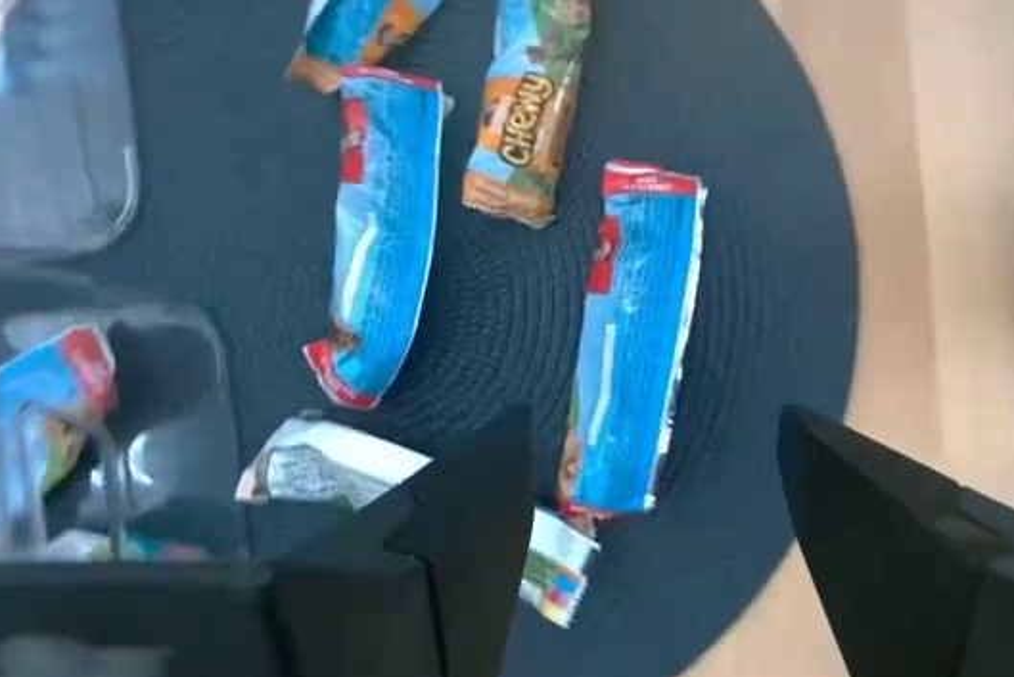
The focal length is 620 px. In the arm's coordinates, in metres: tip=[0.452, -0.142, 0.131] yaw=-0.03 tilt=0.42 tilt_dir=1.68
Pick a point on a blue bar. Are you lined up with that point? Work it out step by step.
Blue bar: pixel (629, 336)
Going straight down, the gripper lands at: (645, 414)
Offset right in the image ≈ -0.006 m
Offset up in the image ≈ 0.027 m
Image right, in the arm's axes = (cos(yaw), sin(yaw)) = (cos(-0.03), sin(-0.03)) = (1.000, -0.030)
Image up, in the arm's axes = (-sin(yaw), cos(yaw)) = (0.030, 1.000)
Move = offset right × image right + offset up × image up = -0.006 × (1.000, -0.030) + 0.027 × (0.030, 1.000) = (-0.005, 0.027) m
Goal = tip + move = (0.452, -0.142) + (-0.005, 0.027) = (0.447, -0.115) m
Distance to move = √((-0.005)² + 0.027²) = 0.027 m
Lined up (within 0.02 m)? 0.027 ≥ 0.02, so no
